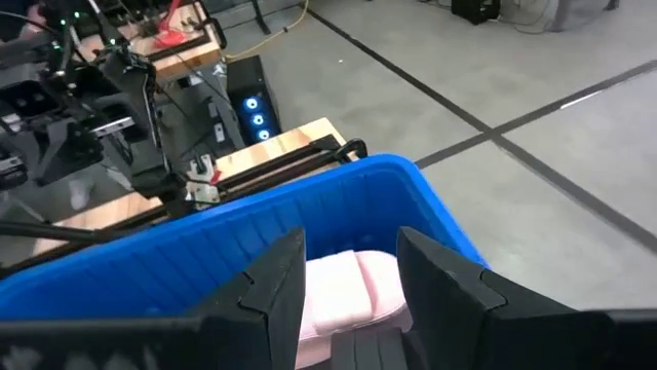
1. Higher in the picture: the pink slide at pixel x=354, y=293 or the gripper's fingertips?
the gripper's fingertips
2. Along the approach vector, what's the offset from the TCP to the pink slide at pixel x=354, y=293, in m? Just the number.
0.234
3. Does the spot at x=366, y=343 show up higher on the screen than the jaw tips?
no
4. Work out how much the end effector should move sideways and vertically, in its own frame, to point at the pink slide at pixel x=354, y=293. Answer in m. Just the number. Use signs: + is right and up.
0.023, -0.211
